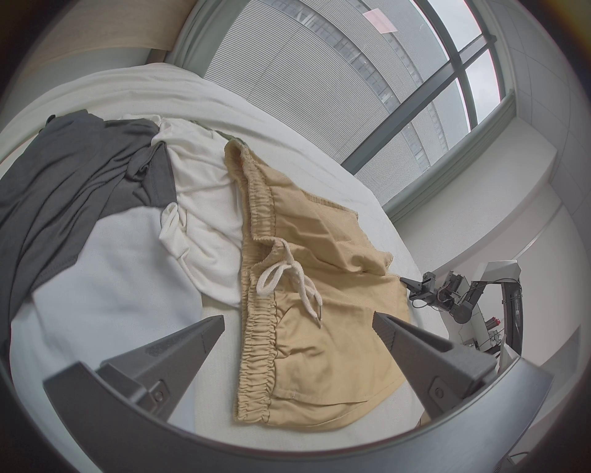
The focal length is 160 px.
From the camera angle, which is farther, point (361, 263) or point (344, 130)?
point (344, 130)

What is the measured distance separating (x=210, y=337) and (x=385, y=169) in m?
1.77

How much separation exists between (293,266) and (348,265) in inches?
4.38

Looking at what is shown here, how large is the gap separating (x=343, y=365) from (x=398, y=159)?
1.75 metres

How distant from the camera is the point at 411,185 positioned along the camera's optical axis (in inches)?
58.89

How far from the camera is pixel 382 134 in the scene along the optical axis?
43.87 inches

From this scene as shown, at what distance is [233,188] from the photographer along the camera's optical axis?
181 mm

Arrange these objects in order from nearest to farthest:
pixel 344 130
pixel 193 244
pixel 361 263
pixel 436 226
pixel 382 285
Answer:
pixel 193 244 < pixel 361 263 < pixel 382 285 < pixel 344 130 < pixel 436 226

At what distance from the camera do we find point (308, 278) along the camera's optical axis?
0.19 m

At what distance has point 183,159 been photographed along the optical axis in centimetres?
14.6

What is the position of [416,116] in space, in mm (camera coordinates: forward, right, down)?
(932, 1013, -1008)

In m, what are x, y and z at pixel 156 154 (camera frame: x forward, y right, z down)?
(0.130, -0.155, -0.091)

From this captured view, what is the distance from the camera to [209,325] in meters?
0.07

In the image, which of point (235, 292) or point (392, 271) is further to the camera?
point (392, 271)

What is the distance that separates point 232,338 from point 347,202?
1.950 feet

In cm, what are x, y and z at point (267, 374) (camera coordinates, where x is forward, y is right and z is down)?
(10.7, -2.4, 11.6)

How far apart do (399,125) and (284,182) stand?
1.46 m

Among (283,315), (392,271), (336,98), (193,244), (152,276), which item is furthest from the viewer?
(336,98)

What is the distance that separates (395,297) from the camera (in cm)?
37.6

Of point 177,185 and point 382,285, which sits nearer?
point 177,185

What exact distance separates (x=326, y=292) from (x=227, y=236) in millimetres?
156

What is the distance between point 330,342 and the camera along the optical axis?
0.18 meters

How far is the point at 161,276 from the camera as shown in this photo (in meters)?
0.10
